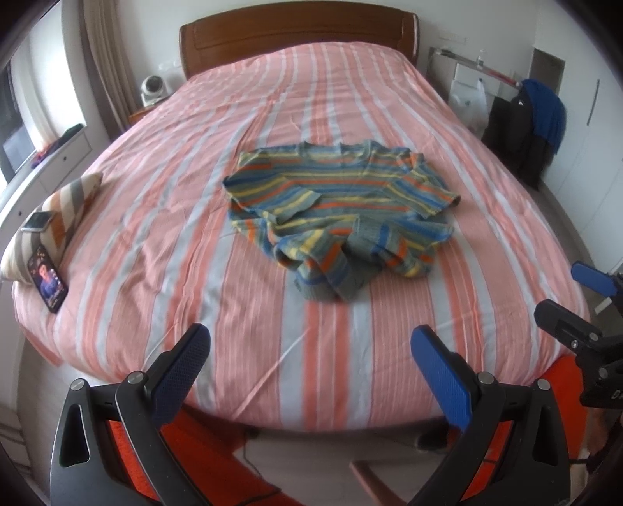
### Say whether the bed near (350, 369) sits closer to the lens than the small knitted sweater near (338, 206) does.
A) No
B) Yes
B) Yes

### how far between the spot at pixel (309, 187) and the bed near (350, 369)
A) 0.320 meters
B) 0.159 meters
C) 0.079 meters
A) 0.320 meters

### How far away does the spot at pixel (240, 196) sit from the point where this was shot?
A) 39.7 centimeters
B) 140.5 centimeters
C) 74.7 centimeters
A) 39.7 centimeters

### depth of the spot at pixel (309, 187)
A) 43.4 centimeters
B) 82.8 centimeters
A) 43.4 centimeters

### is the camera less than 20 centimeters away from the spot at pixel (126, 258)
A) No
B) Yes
A) No

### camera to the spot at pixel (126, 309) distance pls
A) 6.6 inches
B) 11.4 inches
B) 11.4 inches

